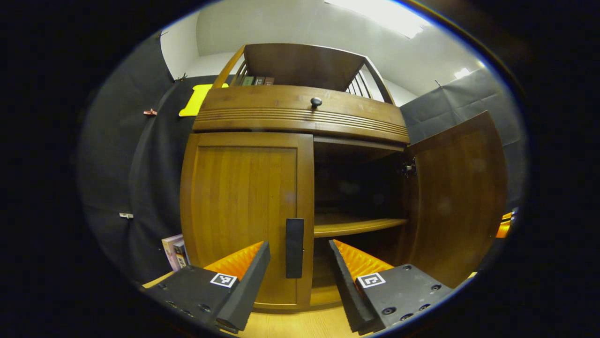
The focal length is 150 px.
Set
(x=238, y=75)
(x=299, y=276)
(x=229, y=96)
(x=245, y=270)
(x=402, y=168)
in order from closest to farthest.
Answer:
(x=245, y=270), (x=299, y=276), (x=229, y=96), (x=402, y=168), (x=238, y=75)

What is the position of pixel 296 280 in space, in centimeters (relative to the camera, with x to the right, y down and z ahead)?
(-0.5, 26.7, 24.6)

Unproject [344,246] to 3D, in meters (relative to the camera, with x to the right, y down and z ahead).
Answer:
(0.047, 0.085, 0.129)

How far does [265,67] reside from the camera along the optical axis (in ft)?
1.94

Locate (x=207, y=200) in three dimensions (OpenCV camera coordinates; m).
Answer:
(-0.179, 0.065, 0.252)

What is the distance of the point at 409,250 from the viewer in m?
0.26

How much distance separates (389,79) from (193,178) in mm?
2867

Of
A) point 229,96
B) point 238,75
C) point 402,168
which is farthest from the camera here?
point 238,75

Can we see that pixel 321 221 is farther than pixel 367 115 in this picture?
Yes

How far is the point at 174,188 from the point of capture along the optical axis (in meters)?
0.58

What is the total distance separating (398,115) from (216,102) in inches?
19.28

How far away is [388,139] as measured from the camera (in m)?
0.31

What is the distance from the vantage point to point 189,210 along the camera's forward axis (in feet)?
0.78

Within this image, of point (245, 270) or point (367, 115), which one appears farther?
point (367, 115)

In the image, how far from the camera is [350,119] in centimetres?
31.0

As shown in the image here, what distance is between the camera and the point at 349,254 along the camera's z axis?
0.11 m

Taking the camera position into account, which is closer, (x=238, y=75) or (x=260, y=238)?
(x=260, y=238)

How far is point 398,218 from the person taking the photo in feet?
1.09

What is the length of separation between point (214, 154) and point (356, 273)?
308 millimetres

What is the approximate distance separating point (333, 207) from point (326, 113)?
44.1cm

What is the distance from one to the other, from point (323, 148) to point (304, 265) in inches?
11.86

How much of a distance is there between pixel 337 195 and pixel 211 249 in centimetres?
51.8

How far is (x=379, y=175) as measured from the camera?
1.482 ft
